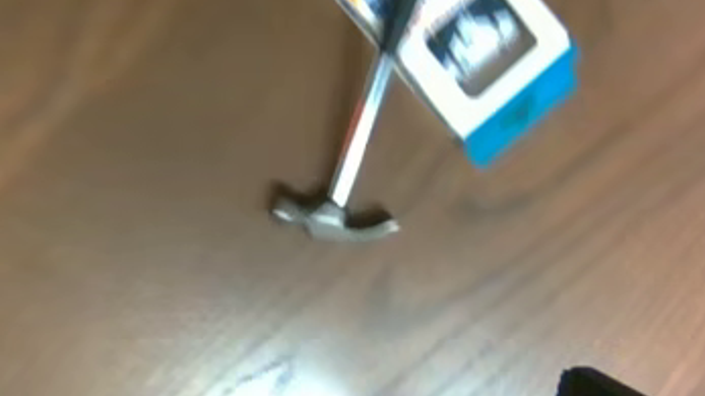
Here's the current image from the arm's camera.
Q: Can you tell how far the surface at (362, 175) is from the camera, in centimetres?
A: I'd say 36.7 centimetres.
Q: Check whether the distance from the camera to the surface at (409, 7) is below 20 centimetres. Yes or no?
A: no
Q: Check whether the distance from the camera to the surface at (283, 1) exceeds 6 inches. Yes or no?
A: yes
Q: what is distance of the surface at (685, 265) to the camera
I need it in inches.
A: About 16.1 inches.
